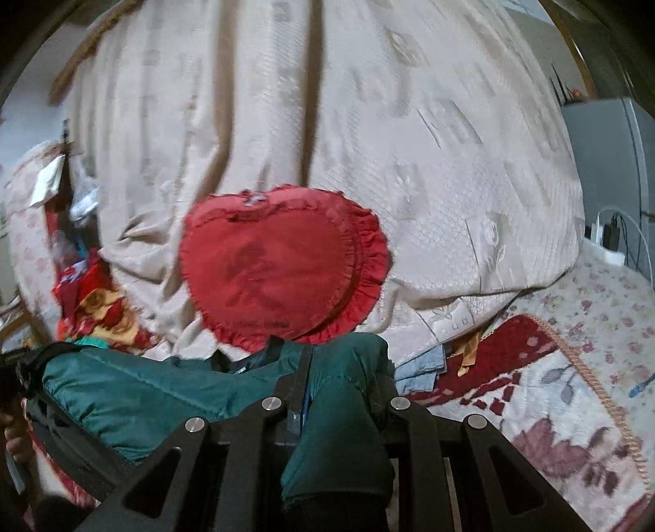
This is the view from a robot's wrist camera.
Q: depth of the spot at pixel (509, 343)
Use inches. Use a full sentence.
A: The camera is separated from the spot at pixel (509, 343) by 13.5 inches.
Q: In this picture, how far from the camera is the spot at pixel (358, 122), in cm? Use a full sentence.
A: The z-distance from the camera to the spot at pixel (358, 122) is 53.0 centimetres.
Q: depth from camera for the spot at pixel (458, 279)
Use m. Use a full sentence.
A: The distance between the lens and the spot at pixel (458, 279) is 0.406 metres.
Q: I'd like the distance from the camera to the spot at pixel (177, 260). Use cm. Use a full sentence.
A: The spot at pixel (177, 260) is at a depth of 55.1 centimetres.
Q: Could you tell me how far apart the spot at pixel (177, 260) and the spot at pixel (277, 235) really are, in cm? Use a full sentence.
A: The direct distance between the spot at pixel (177, 260) and the spot at pixel (277, 235) works out to 31.2 centimetres.
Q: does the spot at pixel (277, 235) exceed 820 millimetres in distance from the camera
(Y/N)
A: N
